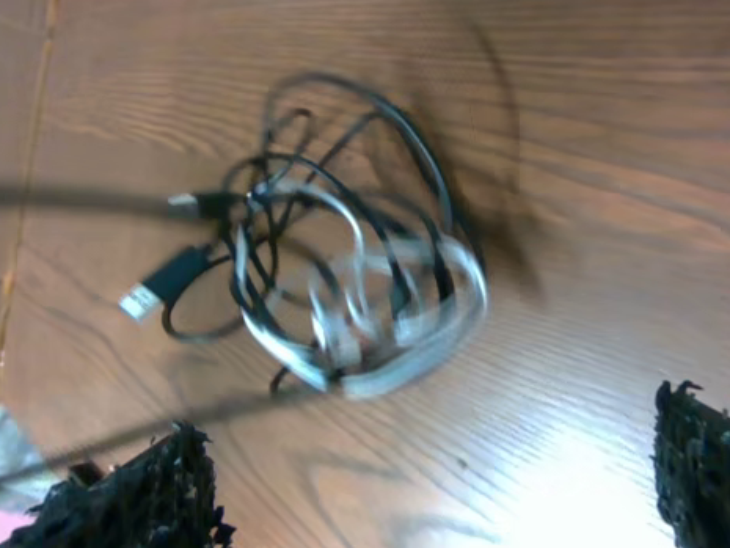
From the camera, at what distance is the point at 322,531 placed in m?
0.378

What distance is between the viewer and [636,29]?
0.809ft

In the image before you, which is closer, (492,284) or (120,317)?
(492,284)

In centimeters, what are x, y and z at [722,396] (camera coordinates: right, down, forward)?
(16.1, 5.5, 21.4)

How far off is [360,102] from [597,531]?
1.017ft

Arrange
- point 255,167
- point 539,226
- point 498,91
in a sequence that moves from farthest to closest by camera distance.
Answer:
point 255,167
point 498,91
point 539,226

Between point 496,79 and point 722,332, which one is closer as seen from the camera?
point 722,332

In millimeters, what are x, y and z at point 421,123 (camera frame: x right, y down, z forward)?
(38, -100, 336)

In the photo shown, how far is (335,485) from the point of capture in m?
0.372

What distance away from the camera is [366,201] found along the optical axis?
36.3 cm

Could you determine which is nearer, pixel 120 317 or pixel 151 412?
pixel 151 412

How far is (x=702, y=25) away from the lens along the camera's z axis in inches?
8.90

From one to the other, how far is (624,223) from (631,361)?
6.9 centimetres

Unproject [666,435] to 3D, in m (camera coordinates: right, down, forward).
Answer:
(0.054, 0.029, 0.086)

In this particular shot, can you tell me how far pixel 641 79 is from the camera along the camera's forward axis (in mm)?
244

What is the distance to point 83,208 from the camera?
0.693 meters

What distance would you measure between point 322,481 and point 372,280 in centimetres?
15.6

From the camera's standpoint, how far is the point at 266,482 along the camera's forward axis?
0.423 m

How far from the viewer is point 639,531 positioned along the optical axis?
0.768 ft

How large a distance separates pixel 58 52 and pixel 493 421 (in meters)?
0.833

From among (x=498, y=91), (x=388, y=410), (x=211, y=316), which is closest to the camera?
(x=498, y=91)

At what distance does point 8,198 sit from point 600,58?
88.7 centimetres

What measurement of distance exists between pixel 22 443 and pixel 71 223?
46.7cm
